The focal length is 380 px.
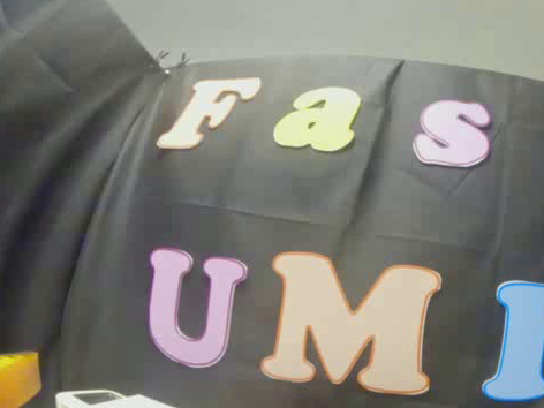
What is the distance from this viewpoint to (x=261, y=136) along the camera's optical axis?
1029mm

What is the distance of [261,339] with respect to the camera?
31.69 inches

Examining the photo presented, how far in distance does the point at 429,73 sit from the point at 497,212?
0.560 metres

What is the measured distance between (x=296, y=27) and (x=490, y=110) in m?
1.845

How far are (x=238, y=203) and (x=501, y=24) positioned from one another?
6.588ft

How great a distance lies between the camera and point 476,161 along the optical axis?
818 millimetres

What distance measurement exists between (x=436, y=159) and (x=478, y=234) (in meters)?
0.247

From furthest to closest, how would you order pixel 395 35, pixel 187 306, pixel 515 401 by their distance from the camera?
pixel 395 35
pixel 187 306
pixel 515 401

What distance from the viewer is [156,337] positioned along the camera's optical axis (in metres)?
0.873

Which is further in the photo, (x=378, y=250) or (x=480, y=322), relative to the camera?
(x=378, y=250)

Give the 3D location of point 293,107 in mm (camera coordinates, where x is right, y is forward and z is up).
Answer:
(41, 1048, 311)

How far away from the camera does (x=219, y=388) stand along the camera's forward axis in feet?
2.591

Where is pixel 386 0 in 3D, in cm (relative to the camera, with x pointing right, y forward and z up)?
(50.5, 191.4, 144.7)

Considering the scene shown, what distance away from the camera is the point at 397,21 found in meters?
2.036

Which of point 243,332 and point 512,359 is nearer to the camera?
point 512,359

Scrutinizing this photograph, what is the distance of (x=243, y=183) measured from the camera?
3.202 feet

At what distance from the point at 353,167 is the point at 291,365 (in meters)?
0.555

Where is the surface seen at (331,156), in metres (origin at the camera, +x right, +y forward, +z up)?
(0.146, 0.942, 0.138)

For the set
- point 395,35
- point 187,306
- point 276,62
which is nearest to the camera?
point 187,306

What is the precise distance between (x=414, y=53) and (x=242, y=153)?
1854mm

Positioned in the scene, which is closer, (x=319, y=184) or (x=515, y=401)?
(x=515, y=401)

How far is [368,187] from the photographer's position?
2.882 feet

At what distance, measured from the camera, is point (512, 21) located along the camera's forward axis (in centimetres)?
166.4
